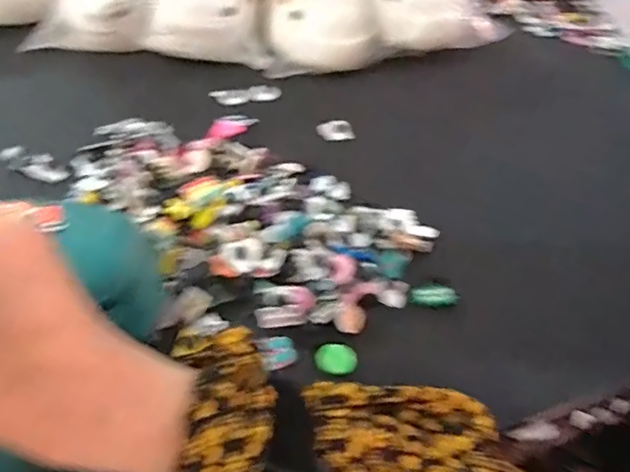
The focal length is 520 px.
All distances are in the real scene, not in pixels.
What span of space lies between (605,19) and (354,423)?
824mm

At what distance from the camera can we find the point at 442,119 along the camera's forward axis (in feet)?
2.16

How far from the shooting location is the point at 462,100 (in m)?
0.66

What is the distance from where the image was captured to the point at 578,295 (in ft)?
1.83

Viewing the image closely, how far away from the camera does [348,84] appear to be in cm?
66.3

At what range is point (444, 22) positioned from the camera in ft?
2.12

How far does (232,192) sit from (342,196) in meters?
0.11

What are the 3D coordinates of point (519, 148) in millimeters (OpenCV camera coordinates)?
(242, -106, 636)

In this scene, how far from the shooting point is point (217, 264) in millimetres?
429

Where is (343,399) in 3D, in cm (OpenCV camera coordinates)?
(1.2, 6.9, 22.9)

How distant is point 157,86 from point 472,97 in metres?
0.39

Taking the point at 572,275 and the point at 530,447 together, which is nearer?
the point at 530,447

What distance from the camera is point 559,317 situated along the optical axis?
1.854 feet

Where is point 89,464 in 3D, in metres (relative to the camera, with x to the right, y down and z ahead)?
(-0.076, 0.076, 0.177)

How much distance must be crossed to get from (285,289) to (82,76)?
406 millimetres

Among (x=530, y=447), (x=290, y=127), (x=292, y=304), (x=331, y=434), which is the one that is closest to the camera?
(x=331, y=434)

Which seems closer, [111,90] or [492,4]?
[111,90]

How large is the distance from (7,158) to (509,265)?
1.777 feet

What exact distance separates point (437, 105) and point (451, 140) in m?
0.05

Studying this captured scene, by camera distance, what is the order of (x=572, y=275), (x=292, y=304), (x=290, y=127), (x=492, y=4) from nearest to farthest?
(x=292, y=304)
(x=572, y=275)
(x=290, y=127)
(x=492, y=4)

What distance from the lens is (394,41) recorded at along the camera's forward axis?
638 mm

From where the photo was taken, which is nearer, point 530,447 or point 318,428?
point 318,428

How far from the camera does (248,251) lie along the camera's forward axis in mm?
430
